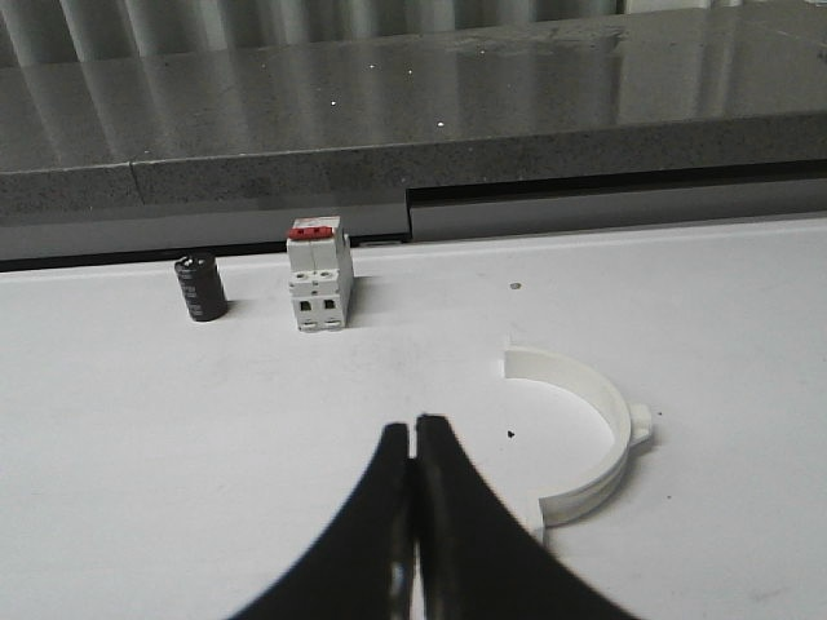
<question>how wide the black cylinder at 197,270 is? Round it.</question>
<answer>It's about 3 centimeters across.</answer>
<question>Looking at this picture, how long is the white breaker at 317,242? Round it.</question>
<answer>8 centimeters.</answer>
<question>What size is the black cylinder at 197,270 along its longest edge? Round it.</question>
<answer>About 5 centimeters, I think.</answer>
